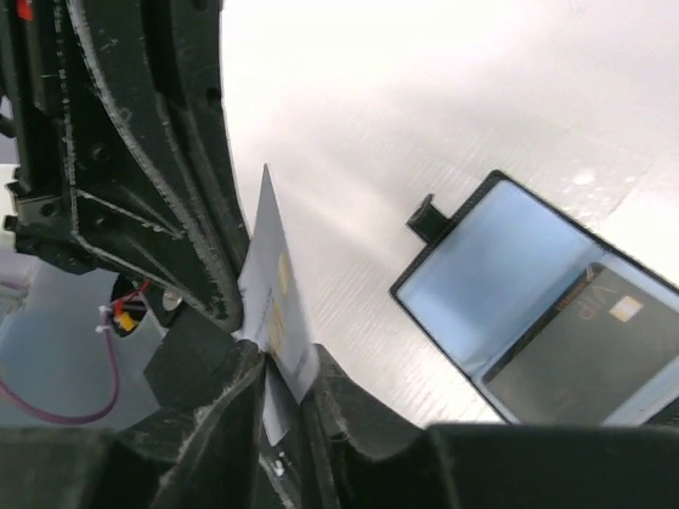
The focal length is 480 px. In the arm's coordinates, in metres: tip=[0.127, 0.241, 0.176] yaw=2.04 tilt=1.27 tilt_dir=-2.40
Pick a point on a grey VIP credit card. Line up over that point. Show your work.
Grey VIP credit card: pixel (607, 337)
Spot straight below the gripper: (475, 386)
Offset right in the image: about 0.067 m
Offset up in the image: about 0.019 m
Image right, in the arm's axes = (cos(yaw), sin(yaw)) = (cos(2.04), sin(2.04)) = (-0.452, 0.892)
Image up, in the arm's axes = (-sin(yaw), cos(yaw)) = (-0.892, -0.452)
Move = offset right * image right + offset up * image up = 0.067 * (-0.452, 0.892) + 0.019 * (-0.892, -0.452) = (-0.047, 0.051) m
New position = tip + move = (0.127, 0.241) + (-0.047, 0.051) = (0.080, 0.292) m
Length of the move = sqrt((-0.047)^2 + 0.051^2) = 0.069 m
Already lined up (within 0.02 m)? 0.069 >= 0.02, so no
